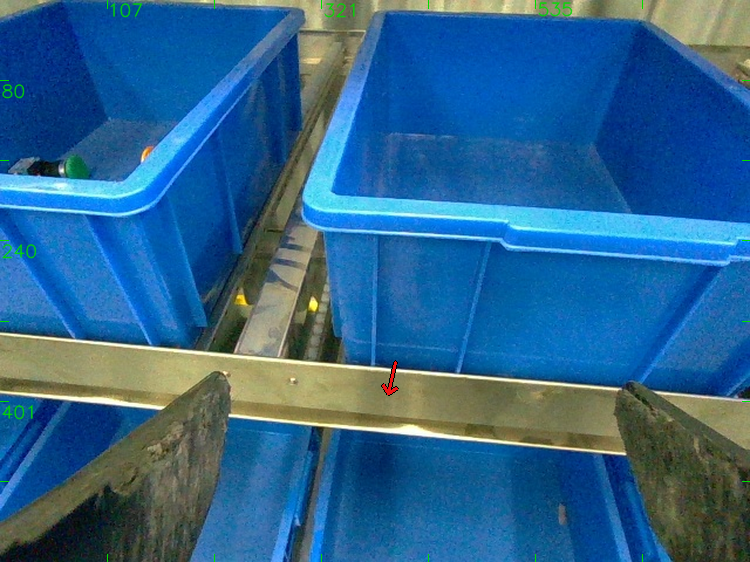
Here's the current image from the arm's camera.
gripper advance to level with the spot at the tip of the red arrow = 7.3 inches
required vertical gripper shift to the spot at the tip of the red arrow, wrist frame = 6.9 inches down
